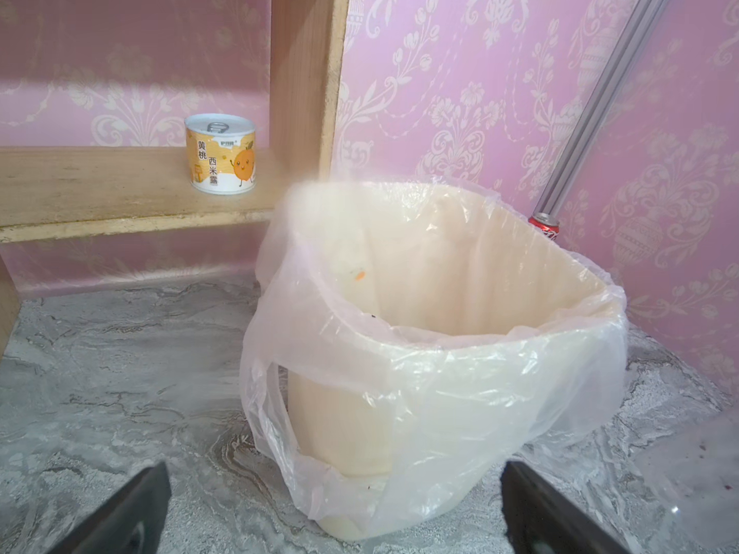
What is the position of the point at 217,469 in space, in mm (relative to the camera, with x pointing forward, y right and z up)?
(351, -163, -193)

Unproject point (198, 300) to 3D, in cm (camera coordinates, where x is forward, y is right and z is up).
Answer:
(54.0, -28.1, -3.7)

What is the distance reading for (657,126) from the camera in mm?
734

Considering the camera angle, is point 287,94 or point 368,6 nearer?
point 287,94

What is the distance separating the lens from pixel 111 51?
40.7 centimetres

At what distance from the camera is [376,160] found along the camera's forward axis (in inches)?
25.72

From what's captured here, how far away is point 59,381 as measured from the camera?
0.39m

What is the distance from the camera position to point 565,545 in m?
0.07

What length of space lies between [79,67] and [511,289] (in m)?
0.55

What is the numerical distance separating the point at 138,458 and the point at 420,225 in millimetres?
377

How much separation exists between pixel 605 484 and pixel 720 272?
0.47 meters

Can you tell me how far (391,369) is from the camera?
0.533ft

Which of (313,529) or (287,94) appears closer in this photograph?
(313,529)

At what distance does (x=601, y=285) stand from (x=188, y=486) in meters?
0.40

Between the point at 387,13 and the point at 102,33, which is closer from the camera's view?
the point at 102,33

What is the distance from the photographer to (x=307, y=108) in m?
0.37

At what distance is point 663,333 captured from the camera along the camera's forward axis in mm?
754

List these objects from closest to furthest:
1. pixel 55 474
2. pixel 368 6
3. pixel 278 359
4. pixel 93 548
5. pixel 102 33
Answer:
pixel 93 548 → pixel 278 359 → pixel 55 474 → pixel 102 33 → pixel 368 6

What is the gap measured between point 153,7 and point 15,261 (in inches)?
15.54

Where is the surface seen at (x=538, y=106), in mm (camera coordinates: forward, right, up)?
(757, 342, 327)

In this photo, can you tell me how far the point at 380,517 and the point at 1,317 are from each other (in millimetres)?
531

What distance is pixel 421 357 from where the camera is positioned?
0.543ft

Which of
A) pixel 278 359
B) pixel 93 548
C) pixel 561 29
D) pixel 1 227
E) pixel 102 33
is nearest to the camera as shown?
pixel 93 548
